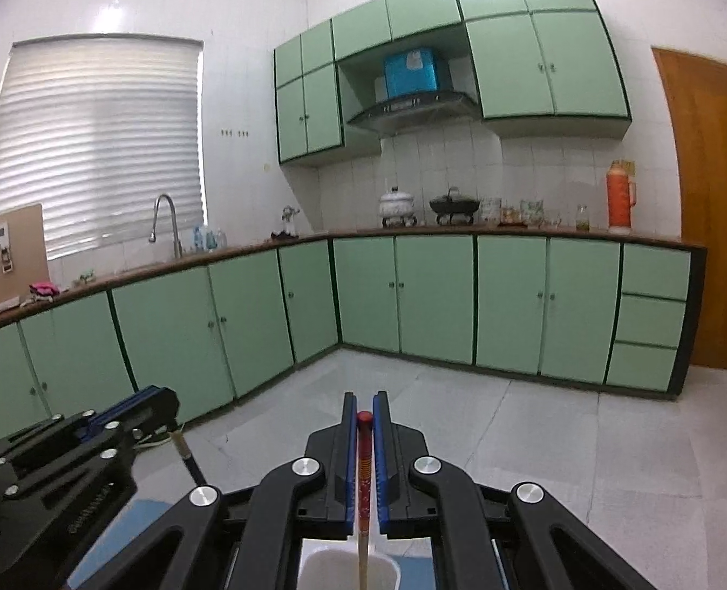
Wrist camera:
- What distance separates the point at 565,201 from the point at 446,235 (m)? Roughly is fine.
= 0.85
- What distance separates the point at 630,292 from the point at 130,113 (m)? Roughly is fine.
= 2.83
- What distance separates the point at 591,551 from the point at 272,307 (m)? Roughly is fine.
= 1.82
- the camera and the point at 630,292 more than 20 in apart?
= yep
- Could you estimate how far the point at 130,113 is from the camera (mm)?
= 1402
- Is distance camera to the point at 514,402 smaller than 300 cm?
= yep
